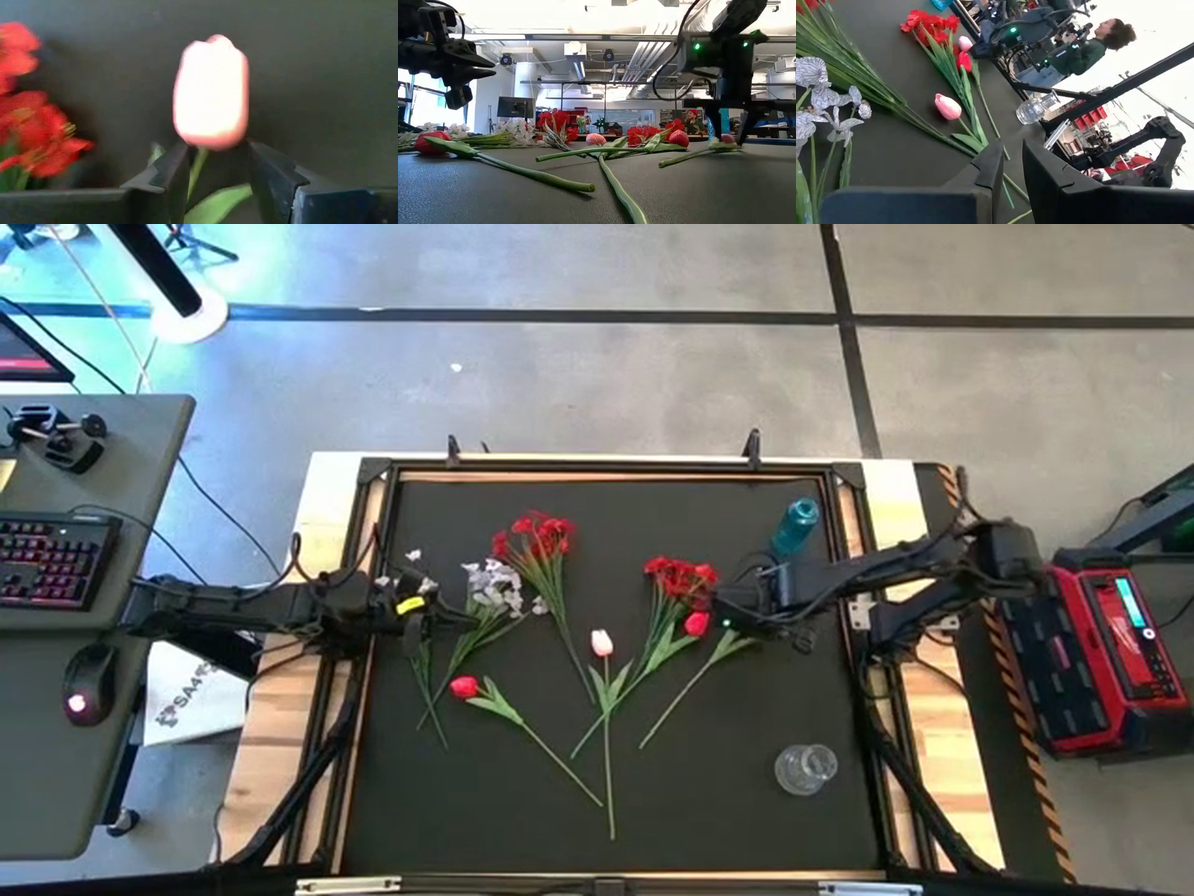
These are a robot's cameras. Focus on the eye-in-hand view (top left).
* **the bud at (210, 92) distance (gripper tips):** 3.4 centimeters.
